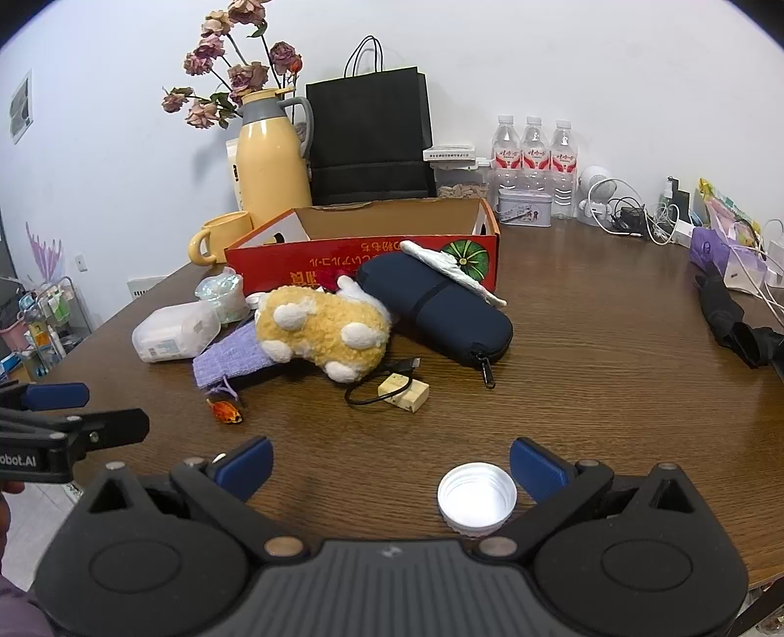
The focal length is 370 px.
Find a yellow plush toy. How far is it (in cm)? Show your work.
Pixel: (341, 332)
Edges: (259, 302), (386, 343)
Apparent size = √((386 − 259)² + (343 − 302)²) = 133 px
Real size ≈ 10.0 cm
Depth = focal length × real size / apparent size = 370 × 10.0 / 133 = 27.8 cm
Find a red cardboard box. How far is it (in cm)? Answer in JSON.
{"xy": [303, 246], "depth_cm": 39.0}
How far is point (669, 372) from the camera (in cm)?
25.6
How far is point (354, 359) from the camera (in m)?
0.26
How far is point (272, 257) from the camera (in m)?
0.40
